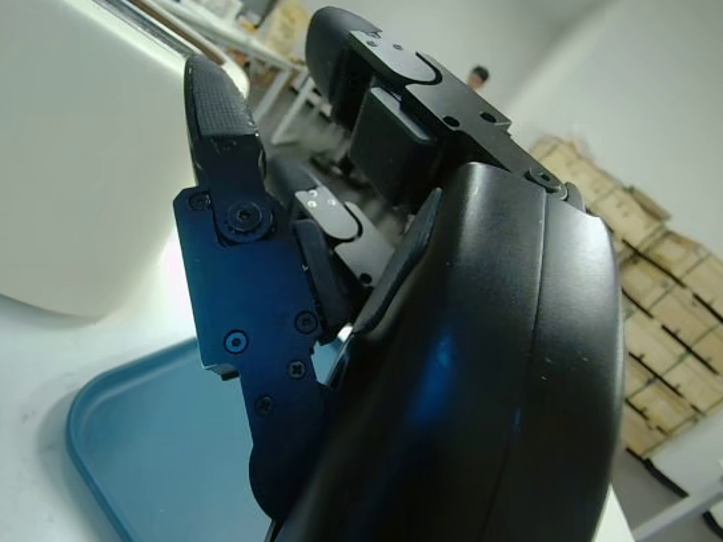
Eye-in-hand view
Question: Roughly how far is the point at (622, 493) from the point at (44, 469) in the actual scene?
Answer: 3.22 m

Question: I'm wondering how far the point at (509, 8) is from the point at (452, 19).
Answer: 0.56 m

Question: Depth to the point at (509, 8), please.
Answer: 4.02 m

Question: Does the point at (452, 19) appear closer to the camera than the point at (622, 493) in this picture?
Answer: No

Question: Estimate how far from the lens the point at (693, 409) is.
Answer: 2.98 m

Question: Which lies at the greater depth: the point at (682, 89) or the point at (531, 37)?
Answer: The point at (531, 37)

